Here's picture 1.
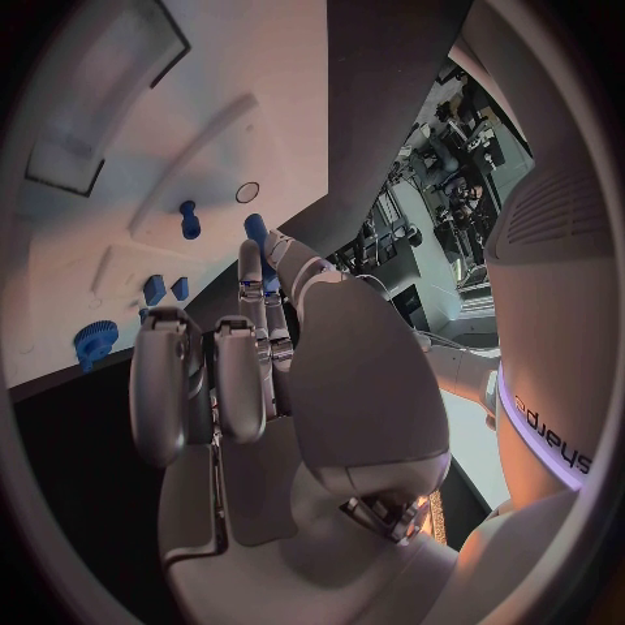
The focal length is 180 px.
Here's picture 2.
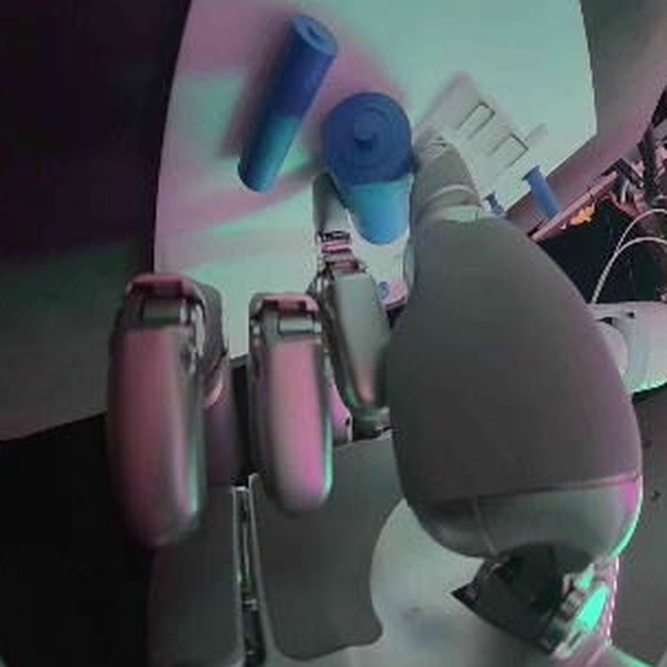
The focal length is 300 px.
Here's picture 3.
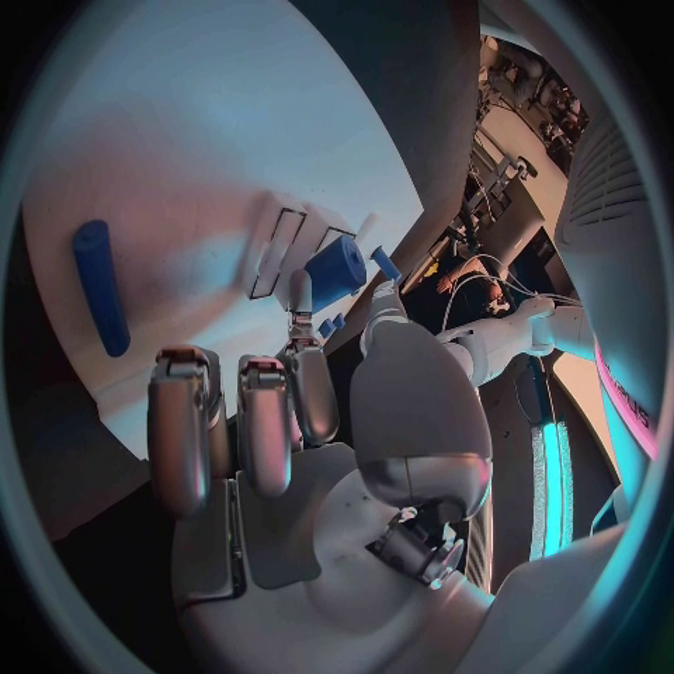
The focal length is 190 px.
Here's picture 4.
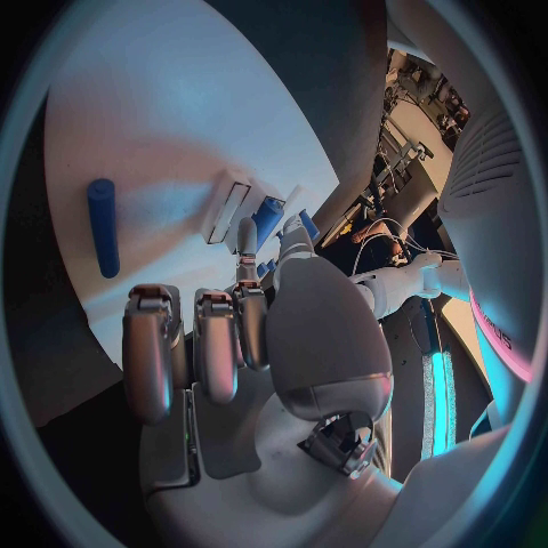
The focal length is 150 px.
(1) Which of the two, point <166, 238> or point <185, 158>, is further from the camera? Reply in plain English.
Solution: Point <166, 238> is the more distant one.
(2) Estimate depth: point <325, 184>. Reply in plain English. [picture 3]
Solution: That's 10.7 centimetres.
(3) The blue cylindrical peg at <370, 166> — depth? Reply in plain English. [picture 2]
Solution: Depth: 10.1 centimetres.
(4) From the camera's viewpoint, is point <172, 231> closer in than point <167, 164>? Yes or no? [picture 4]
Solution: no
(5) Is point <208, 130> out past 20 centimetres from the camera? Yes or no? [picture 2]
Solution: no
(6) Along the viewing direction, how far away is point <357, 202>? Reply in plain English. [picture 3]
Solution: I'd say 14.3 centimetres.
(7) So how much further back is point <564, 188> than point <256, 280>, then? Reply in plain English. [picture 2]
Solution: Approximately 17.6 centimetres.
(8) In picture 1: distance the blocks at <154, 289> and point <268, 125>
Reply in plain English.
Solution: Straight line: 15.1 centimetres.
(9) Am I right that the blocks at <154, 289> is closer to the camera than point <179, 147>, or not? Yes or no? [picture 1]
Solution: no
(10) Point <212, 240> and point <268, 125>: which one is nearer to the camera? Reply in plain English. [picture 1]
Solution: Closer: point <268, 125>
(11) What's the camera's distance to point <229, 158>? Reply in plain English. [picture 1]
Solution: 9.1 centimetres, roughly.
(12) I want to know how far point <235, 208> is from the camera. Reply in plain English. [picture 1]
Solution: Roughly 14.1 centimetres from the viewpoint.
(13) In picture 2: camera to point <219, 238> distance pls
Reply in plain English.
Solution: That's 14.1 centimetres.
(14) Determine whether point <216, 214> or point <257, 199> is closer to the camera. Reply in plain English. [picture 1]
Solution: Point <216, 214> is the nearer one.
